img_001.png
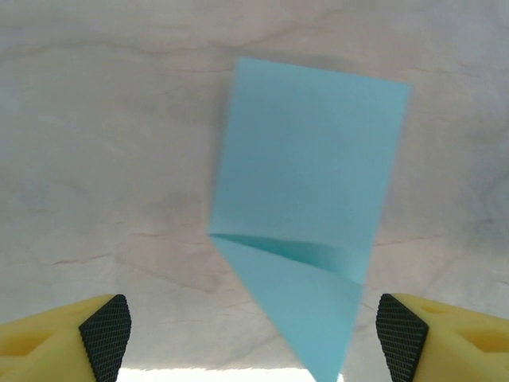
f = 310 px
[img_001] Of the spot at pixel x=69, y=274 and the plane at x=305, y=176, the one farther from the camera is the plane at x=305, y=176.
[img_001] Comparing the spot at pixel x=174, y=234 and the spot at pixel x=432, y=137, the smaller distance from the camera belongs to the spot at pixel x=174, y=234.
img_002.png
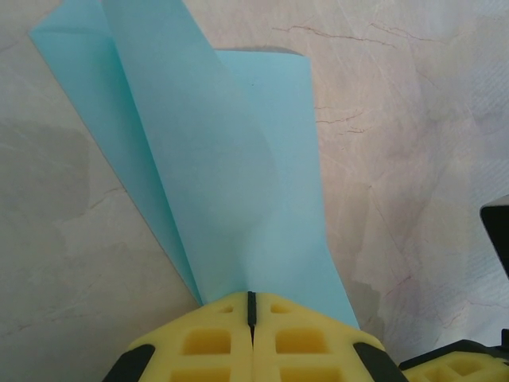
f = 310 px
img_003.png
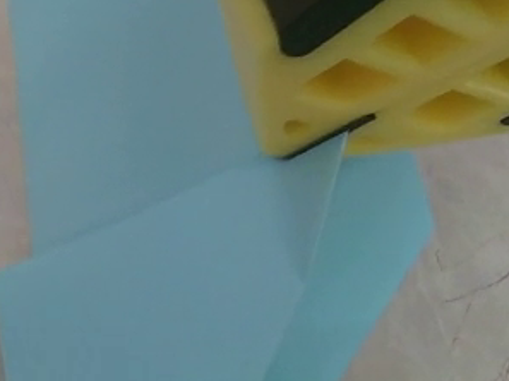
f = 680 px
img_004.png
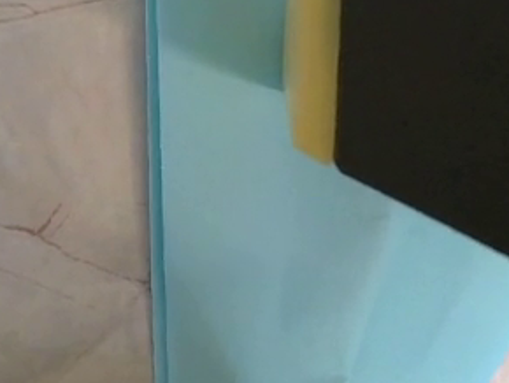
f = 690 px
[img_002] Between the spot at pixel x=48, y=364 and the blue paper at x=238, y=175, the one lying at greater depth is the blue paper at x=238, y=175.
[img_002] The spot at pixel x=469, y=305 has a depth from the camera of 0.204 m.
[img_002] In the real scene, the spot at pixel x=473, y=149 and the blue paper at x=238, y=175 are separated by 0.181 m, point to point.
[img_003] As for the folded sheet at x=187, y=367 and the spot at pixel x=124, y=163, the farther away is the spot at pixel x=124, y=163.
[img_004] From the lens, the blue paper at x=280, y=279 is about 0.096 m away.
